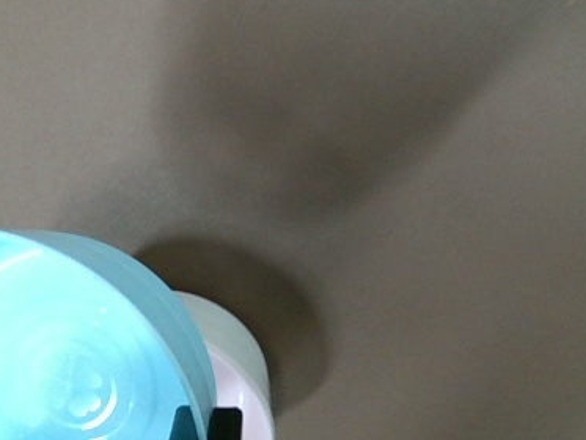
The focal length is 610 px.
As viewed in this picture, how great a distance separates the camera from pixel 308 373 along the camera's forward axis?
31.4 cm

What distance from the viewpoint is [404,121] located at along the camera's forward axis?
0.254m

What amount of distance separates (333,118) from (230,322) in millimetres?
110

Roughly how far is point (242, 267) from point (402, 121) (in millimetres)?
102

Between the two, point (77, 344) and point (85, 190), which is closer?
point (77, 344)

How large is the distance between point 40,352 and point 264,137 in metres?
0.128

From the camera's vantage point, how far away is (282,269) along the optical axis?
29.1 centimetres

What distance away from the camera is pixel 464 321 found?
28.9 centimetres

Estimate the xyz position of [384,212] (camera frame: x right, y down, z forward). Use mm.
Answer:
(40, -3, 272)

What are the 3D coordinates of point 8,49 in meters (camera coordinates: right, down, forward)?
(-0.128, -0.077, 0.263)

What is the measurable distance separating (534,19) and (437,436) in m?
0.207

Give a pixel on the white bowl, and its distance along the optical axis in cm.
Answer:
(228, 330), 28.4 cm

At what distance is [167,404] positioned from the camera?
19.4 centimetres

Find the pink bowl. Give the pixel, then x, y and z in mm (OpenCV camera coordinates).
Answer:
(249,392), at (-19, 73, 256)

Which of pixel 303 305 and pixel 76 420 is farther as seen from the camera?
pixel 303 305

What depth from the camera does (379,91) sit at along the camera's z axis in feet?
0.820

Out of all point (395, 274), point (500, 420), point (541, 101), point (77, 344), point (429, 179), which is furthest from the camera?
point (500, 420)

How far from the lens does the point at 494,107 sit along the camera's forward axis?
246 millimetres

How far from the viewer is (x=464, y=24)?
0.235 metres
